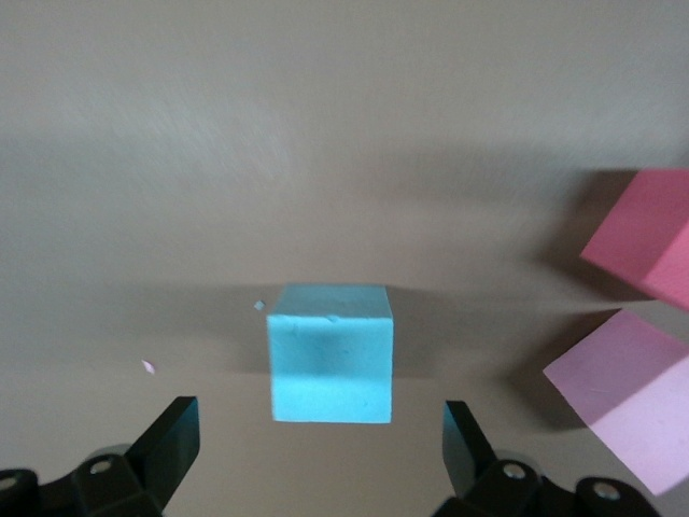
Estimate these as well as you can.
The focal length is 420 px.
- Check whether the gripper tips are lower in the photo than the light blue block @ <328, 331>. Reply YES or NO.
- YES
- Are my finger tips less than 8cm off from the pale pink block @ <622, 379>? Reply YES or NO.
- NO
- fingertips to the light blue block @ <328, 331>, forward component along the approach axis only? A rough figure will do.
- 5cm
